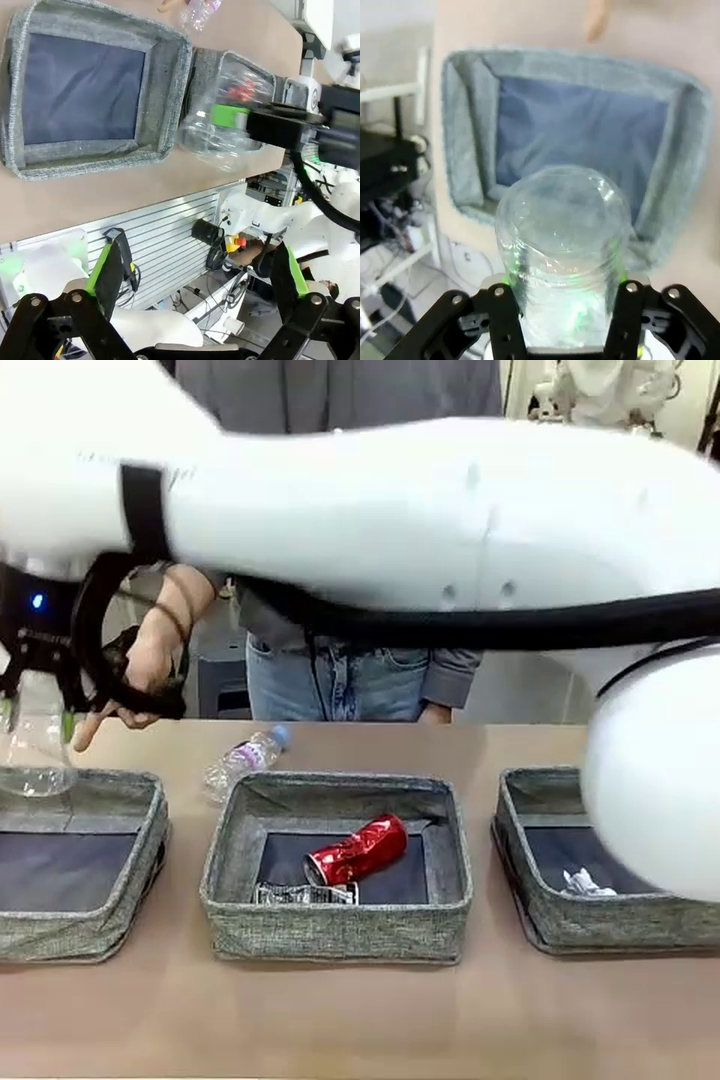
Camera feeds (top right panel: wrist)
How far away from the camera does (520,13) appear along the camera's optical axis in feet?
1.028

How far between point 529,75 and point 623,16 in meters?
0.137

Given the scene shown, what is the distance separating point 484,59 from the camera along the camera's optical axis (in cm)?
33.1

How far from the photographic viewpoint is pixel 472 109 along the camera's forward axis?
34.9cm

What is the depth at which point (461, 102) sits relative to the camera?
1.050 feet

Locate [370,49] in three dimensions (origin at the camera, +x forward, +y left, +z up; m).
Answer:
(1.585, 1.234, 0.954)

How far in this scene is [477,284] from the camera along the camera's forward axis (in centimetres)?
192.3

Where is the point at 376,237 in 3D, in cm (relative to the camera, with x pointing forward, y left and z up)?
(209.4, 144.1, -49.5)

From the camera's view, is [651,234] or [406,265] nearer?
[651,234]

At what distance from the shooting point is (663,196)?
307mm

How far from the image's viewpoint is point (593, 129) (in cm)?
32.3

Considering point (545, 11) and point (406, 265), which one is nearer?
point (545, 11)

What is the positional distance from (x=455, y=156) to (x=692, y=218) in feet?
1.022

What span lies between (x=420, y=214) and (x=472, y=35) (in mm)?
1820

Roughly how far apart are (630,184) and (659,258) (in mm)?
97

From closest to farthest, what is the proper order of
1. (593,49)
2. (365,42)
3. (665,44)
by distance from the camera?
(665,44) < (593,49) < (365,42)

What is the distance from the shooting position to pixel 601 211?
10.8 cm

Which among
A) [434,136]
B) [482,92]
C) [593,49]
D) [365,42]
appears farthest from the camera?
[365,42]

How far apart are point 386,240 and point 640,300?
2518mm

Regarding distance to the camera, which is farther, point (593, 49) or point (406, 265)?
point (406, 265)

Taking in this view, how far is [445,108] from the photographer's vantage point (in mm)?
306

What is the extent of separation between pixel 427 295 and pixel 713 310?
2100mm

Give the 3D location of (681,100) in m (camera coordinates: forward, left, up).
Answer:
(0.265, -0.153, 0.088)
